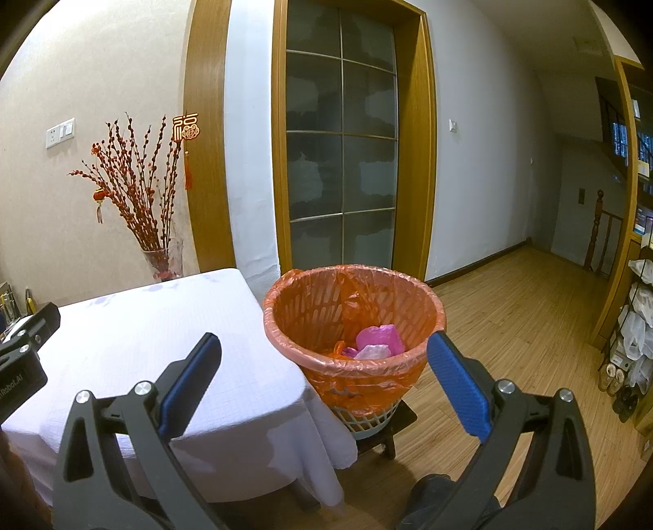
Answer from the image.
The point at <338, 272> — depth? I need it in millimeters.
497 millimetres

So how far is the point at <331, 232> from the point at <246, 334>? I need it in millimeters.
1288 millimetres

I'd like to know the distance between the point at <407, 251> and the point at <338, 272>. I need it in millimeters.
1339 millimetres

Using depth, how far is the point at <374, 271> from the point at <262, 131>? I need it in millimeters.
771 millimetres

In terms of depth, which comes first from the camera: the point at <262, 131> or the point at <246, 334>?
The point at <246, 334>

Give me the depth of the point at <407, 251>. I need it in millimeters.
1708 millimetres

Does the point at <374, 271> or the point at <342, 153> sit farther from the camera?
The point at <342, 153>

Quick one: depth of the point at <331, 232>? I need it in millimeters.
1570 millimetres

